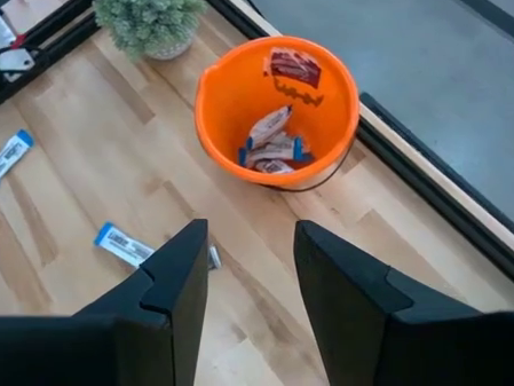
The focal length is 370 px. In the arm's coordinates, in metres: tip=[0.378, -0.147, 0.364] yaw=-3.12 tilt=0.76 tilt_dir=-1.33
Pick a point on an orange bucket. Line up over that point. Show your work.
Orange bucket: pixel (277, 71)
Spot straight below the gripper: (296, 305)
Offset right in the picture ≈ -0.001 m
Offset up in the picture ≈ 0.263 m
Picture right, in the arm's axes = (cos(yaw), sin(yaw)) = (cos(-3.12), sin(-3.12)) = (-1.000, -0.022)
Picture up, in the arm's axes = (-sin(yaw), cos(yaw)) = (0.022, -1.000)
Move = offset right × picture right + offset up × picture up = -0.001 × (-1.000, -0.022) + 0.263 × (0.022, -1.000) = (0.007, -0.263) m
Goal = tip + move = (0.378, -0.147) + (0.007, -0.263) = (0.385, -0.410) m
Length of the move = √(0.007² + (-0.263)²) = 0.263 m
Lined up to begin with (within 0.02 m)? 0.263 ≥ 0.02, so no
